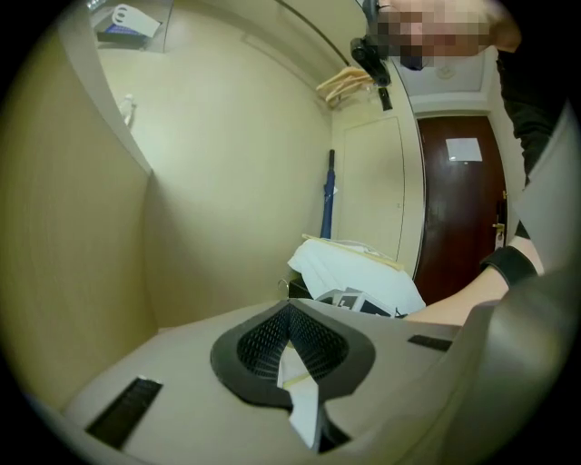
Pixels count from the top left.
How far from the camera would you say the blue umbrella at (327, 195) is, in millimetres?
Roughly 818 mm
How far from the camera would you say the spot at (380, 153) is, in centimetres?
Roughly 64.4 cm
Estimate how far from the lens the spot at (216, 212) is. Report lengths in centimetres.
Roughly 45.1 cm
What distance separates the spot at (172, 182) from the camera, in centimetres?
Roughly 34.4 cm
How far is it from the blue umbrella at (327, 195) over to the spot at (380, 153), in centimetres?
Roughly 41.3 cm
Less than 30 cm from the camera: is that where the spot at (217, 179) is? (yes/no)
No
